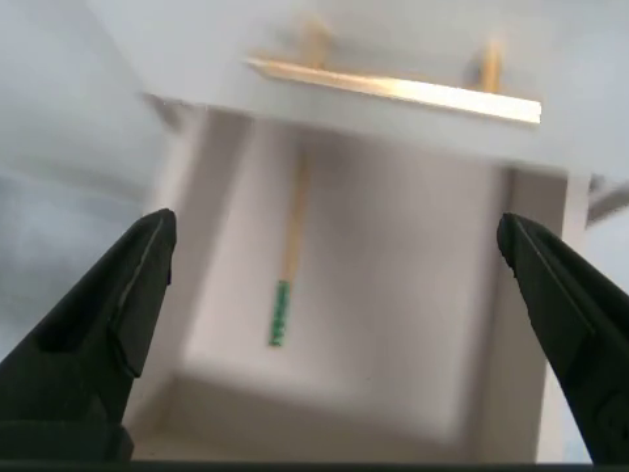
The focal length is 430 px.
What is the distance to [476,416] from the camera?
0.434 m

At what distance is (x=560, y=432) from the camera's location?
0.308m

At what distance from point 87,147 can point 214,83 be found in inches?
10.35

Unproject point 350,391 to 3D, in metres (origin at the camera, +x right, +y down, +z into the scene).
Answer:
(0.038, 0.164, 0.455)

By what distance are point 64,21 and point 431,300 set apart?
41.0 cm

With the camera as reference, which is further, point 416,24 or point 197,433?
point 197,433

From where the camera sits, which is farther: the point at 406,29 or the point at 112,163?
the point at 112,163

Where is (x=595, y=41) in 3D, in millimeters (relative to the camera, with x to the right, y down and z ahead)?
(144, -100, 220)

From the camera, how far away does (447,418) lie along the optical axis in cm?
44.0

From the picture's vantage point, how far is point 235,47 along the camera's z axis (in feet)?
0.902

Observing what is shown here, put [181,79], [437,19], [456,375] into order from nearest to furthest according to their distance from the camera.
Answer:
1. [437,19]
2. [181,79]
3. [456,375]

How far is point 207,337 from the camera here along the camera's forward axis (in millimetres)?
479

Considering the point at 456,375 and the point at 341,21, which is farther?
the point at 456,375

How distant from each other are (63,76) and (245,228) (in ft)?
0.788

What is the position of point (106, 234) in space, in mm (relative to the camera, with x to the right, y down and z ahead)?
(-448, -4, 917)

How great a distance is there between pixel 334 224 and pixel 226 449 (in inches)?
10.67

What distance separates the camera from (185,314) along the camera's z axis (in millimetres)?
460

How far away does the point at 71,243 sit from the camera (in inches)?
36.17

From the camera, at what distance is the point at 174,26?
0.867ft

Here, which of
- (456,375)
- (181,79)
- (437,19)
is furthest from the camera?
(456,375)

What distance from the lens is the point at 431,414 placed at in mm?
442

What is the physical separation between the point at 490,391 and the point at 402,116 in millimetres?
292
